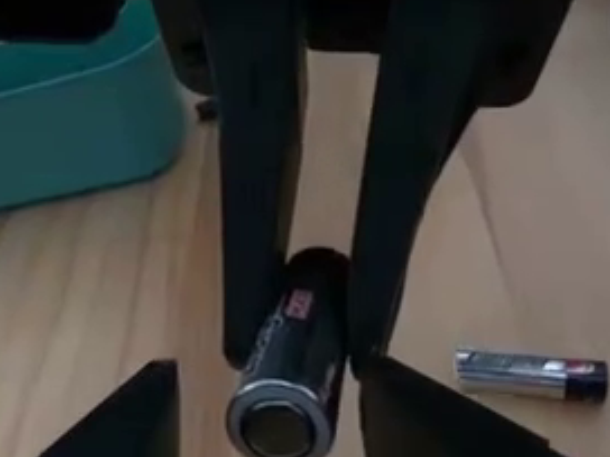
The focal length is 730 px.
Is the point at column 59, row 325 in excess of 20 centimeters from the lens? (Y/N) Y
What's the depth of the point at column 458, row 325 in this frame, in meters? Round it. ~0.30 meters
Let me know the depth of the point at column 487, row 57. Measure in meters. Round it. ~0.12 meters
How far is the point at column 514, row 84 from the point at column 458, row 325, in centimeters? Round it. ~16 centimeters
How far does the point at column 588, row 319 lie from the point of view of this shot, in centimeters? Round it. ~29 centimeters
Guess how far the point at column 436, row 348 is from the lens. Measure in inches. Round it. ~11 inches
